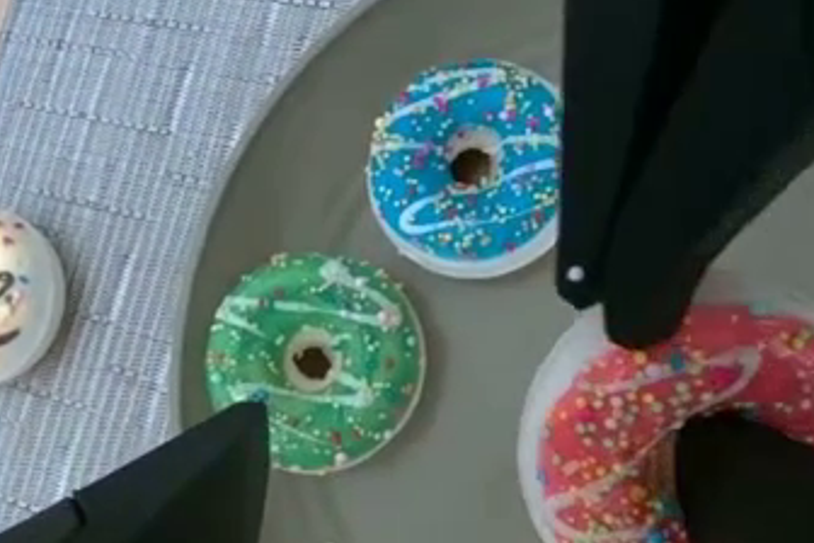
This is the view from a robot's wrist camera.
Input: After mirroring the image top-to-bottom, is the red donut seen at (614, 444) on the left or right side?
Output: right
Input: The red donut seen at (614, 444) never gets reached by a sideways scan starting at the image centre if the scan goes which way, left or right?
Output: left
